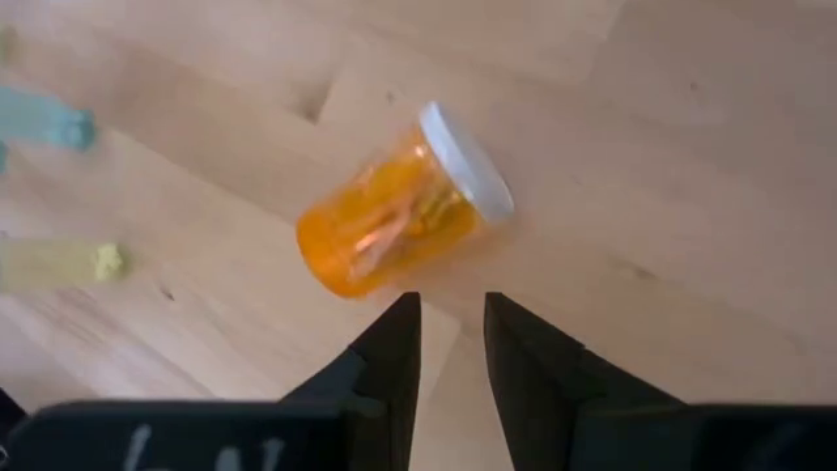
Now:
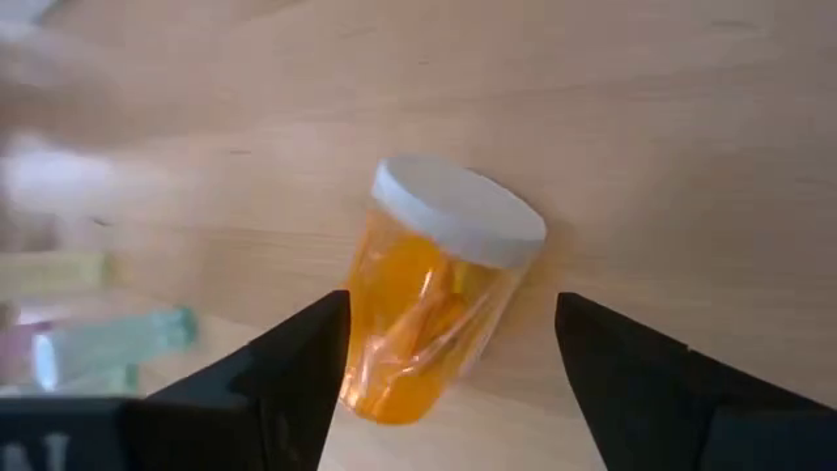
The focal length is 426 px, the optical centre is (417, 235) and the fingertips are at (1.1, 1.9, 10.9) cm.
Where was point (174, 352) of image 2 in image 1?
[64, 148]
